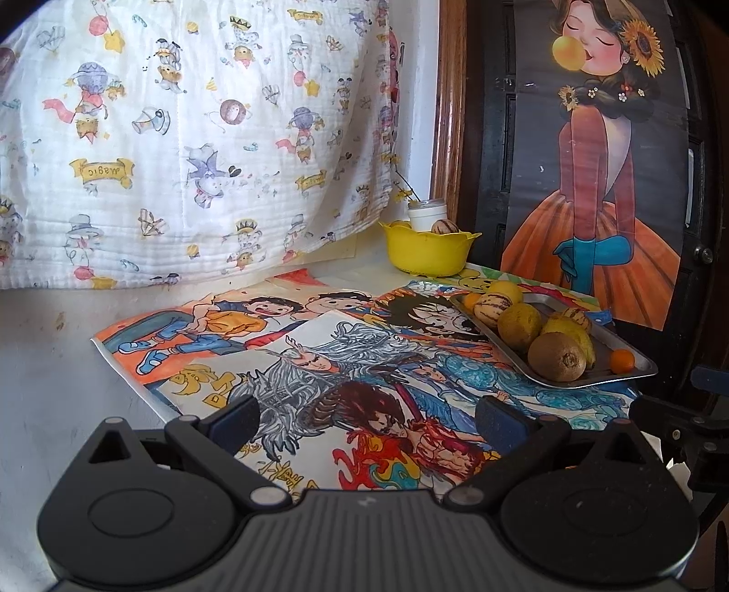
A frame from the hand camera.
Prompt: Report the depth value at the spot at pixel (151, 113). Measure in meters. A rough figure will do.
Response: 0.25 m

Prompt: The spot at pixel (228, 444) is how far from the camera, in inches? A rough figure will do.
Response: 4 in

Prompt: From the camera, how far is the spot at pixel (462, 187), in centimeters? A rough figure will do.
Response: 84 cm

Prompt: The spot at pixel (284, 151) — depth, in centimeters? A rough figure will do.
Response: 42 cm

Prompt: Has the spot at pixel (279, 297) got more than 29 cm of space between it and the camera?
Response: yep

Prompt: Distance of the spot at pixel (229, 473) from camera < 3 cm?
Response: nope

